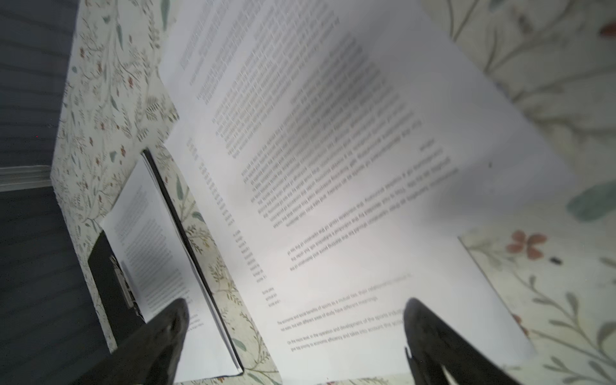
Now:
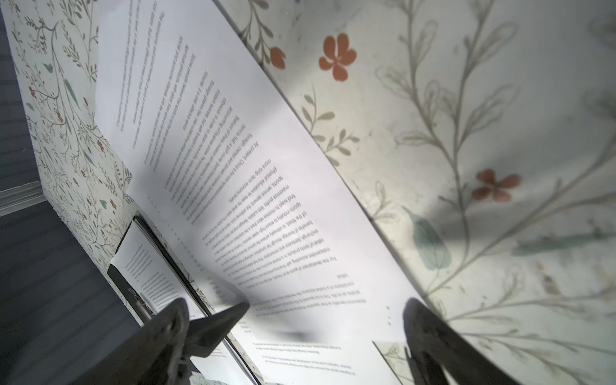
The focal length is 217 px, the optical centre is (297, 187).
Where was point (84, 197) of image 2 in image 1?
[94, 157]
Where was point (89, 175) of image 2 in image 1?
[108, 125]
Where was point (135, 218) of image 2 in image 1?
[142, 153]
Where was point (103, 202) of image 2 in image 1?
[113, 154]
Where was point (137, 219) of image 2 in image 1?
[144, 153]
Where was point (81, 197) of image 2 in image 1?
[90, 159]
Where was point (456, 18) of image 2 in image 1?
out of view
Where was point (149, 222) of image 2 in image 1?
[156, 155]
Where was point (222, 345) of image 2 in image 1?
[202, 303]
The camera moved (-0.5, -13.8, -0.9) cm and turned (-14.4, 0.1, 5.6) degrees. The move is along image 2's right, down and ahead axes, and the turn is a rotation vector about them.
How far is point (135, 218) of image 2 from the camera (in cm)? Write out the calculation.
In image 1: (142, 153)
Lens distortion: small
With the camera's turn undone = (142, 153) rotated by (14.4, -0.1, -5.6) degrees = (126, 111)
Shift in y = 111 - 218 = -107 px
Pixels from centre = 111 - 187 = -76 px
Depth = (focal length * move down - pixels from centre * move ahead) / shift = (217 * (-13.8) - (-76) * (-0.9)) / (-107) = (-2994.6 - 68.4) / (-107) = -3063 / (-107) = 28.6 cm
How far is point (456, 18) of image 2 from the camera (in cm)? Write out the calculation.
In image 1: out of view, so can't triangulate
Depth ~ 7.1 cm
